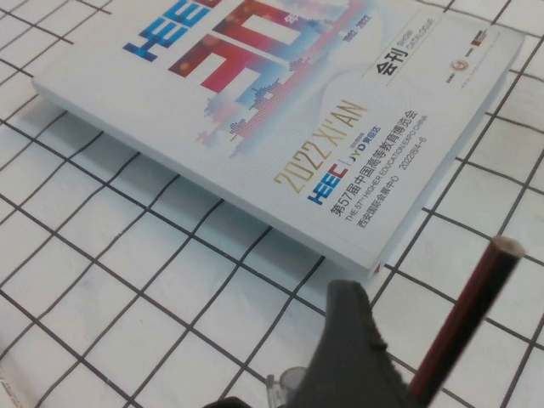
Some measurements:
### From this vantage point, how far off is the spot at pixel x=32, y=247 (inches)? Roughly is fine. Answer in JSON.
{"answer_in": 13}

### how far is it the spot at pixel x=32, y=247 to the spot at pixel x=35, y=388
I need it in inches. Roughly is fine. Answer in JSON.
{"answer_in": 4}

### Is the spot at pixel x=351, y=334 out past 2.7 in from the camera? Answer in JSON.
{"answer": true}

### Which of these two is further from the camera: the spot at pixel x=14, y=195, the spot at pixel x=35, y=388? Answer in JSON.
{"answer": "spot at pixel x=14, y=195"}

